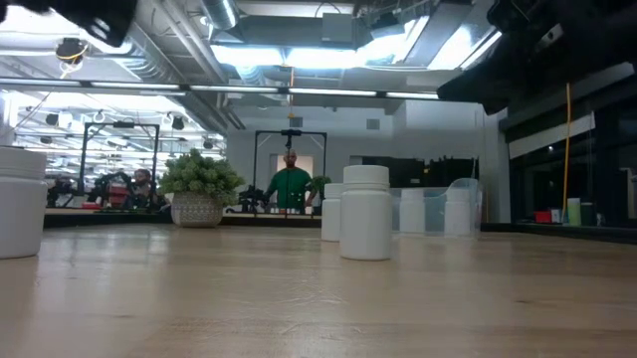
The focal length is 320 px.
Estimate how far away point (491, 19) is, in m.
0.367
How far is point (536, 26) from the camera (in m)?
0.313
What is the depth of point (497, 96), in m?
0.336
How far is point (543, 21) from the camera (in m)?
0.313
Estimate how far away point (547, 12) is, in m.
0.283
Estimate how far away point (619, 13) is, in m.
0.308
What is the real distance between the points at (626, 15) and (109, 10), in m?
0.502
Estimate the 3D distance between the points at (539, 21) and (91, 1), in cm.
39.9
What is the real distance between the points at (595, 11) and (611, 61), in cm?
9.1
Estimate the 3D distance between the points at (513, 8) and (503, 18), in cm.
2.1
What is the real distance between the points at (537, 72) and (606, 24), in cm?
8.1
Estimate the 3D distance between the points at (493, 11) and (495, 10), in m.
0.004
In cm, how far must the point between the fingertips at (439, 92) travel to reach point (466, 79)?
2.9
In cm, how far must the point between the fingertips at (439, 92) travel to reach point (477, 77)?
3.8
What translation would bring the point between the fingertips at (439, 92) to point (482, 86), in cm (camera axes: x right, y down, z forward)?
3.6, -0.2, -2.1
